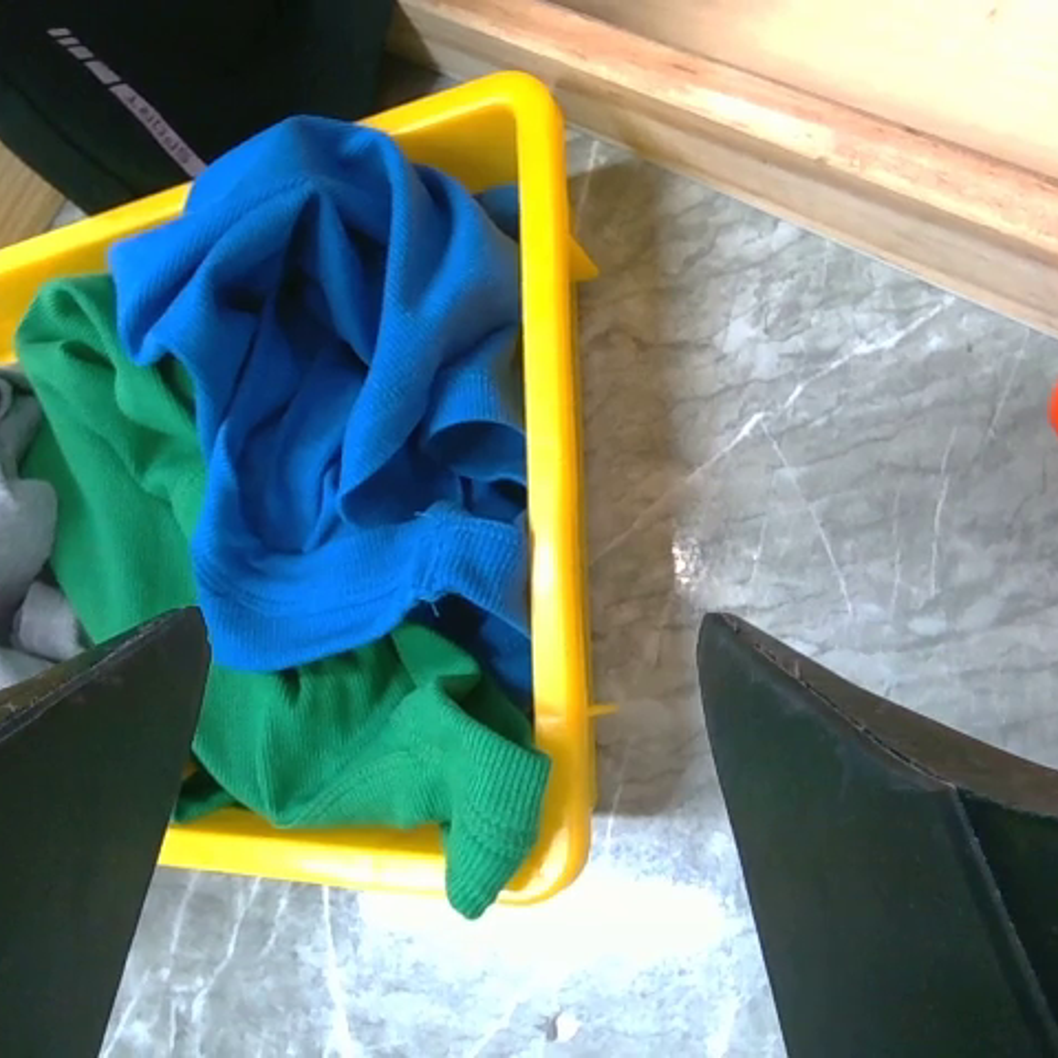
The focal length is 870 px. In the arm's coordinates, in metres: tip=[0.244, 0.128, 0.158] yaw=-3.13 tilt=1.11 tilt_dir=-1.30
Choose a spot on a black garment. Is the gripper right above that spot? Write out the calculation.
Black garment: at (115, 98)
Where the gripper would land: (682, 652)
Gap right in the image ≈ -0.167 m
Gap up in the image ≈ 0.192 m
Image right, in the arm's axes = (cos(yaw), sin(yaw)) = (cos(-3.13), sin(-3.13)) = (-1.000, -0.012)
Image up, in the arm's axes = (-sin(yaw), cos(yaw)) = (0.012, -1.000)
Move = gap right × image right + gap up × image up = -0.167 × (-1.000, -0.012) + 0.192 × (0.012, -1.000) = (0.169, -0.190) m
New position = tip + move = (0.244, 0.128) + (0.169, -0.190) = (0.413, -0.062) m
Distance to move = √(0.169² + (-0.190)²) = 0.254 m
Lined up (within 0.02 m)? 0.254 ≥ 0.02, so no
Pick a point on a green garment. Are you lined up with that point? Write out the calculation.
Green garment: at (389, 732)
Where the gripper would land: (682, 652)
Gap right in the image ≈ -0.072 m
Gap up in the image ≈ -0.024 m
Image right, in the arm's axes = (cos(yaw), sin(yaw)) = (cos(-3.13), sin(-3.13)) = (-1.000, -0.012)
Image up, in the arm's axes = (-sin(yaw), cos(yaw)) = (0.012, -1.000)
Move = gap right × image right + gap up × image up = -0.072 × (-1.000, -0.012) + (-0.024) × (0.012, -1.000) = (0.072, 0.025) m
New position = tip + move = (0.244, 0.128) + (0.072, 0.025) = (0.316, 0.153) m
Distance to move = √(0.072² + 0.025²) = 0.076 m
Lined up (within 0.02 m)? 0.076 ≥ 0.02, so no
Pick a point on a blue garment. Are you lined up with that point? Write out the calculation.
Blue garment: at (331, 287)
Where the gripper would land: (682, 652)
Gap right in the image ≈ -0.083 m
Gap up in the image ≈ 0.110 m
Image right, in the arm's axes = (cos(yaw), sin(yaw)) = (cos(-3.13), sin(-3.13)) = (-1.000, -0.012)
Image up, in the arm's axes = (-sin(yaw), cos(yaw)) = (0.012, -1.000)
Move = gap right × image right + gap up × image up = -0.083 × (-1.000, -0.012) + 0.110 × (0.012, -1.000) = (0.084, -0.109) m
New position = tip + move = (0.244, 0.128) + (0.084, -0.109) = (0.328, 0.019) m
Distance to move = √(0.084² + (-0.109)²) = 0.138 m
Lined up (within 0.02 m)? 0.138 ≥ 0.02, so no
